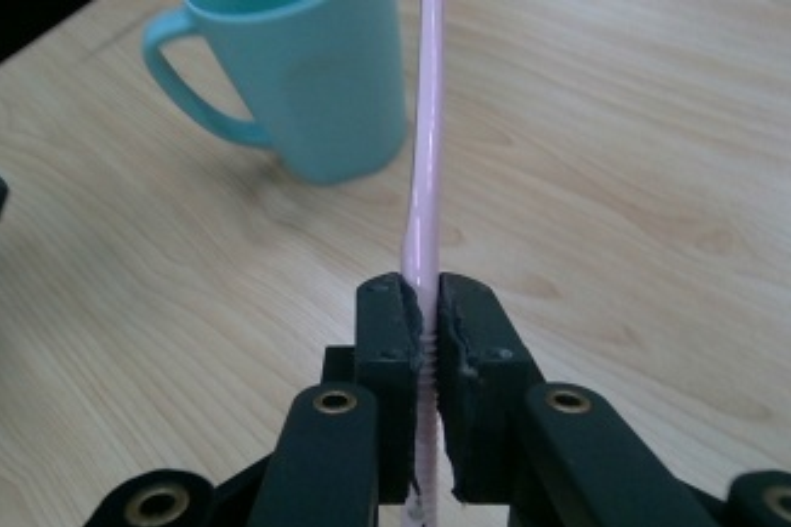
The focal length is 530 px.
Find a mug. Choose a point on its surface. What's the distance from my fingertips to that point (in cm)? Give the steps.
Where the fingertips would meet: pixel (419, 321), depth ≈ 11.2 cm
Mug: pixel (304, 52), depth ≈ 20.8 cm
Forward = object depth - fingertip depth = 20.8 - 11.2 = 9.6 cm
Right of the fingertips ≈ -3.8 cm
Down from the fingertips ≈ -10.1 cm
Distance = √(forward² + right² + down²) = √(9.6² + (-3.8)² + (-10.1)²) = 14.4 cm
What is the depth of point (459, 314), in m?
0.087
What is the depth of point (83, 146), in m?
0.348
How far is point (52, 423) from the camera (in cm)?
24.1
